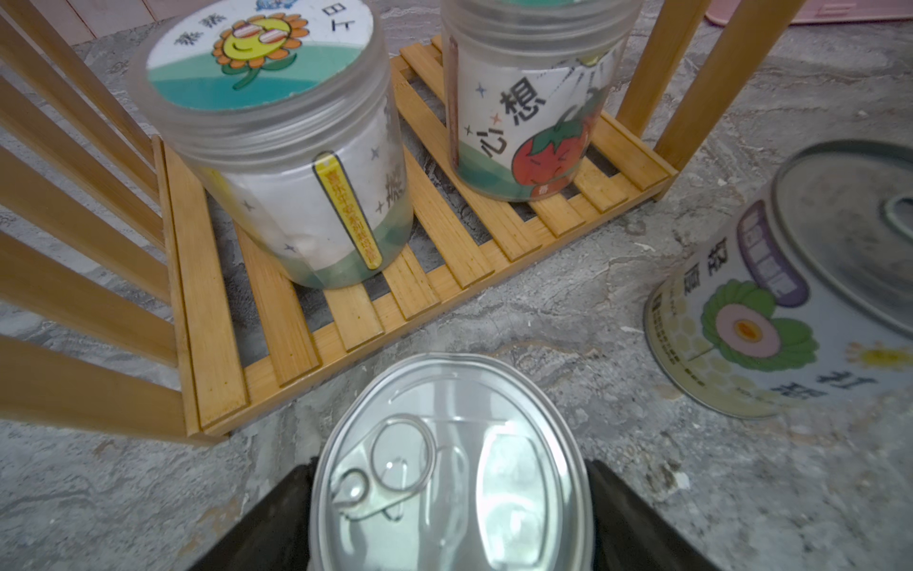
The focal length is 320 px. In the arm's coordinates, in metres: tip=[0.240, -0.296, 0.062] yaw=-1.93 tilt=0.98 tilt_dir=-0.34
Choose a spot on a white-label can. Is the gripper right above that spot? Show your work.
White-label can: at (445, 470)
Going straight down, the gripper lands at: (448, 472)
Gap right in the image ≈ -0.001 m
Gap up in the image ≈ 0.000 m
Image right, in the arm's axes = (cos(yaw), sin(yaw)) = (cos(-1.93), sin(-1.93)) = (-0.352, -0.936)
Image up, in the arm's axes = (-sin(yaw), cos(yaw)) = (0.936, -0.352)
Move = gap right · image right + gap up · image up = -0.001 · (-0.352, -0.936) + 0.000 · (0.936, -0.352) = (0.000, 0.001) m
New position = tip + move = (0.240, -0.296) + (0.000, 0.001) = (0.240, -0.295) m
Length of the move = √(0.000² + 0.001²) = 0.001 m
Lined up (within 0.02 m)? 0.001 < 0.02, so yes
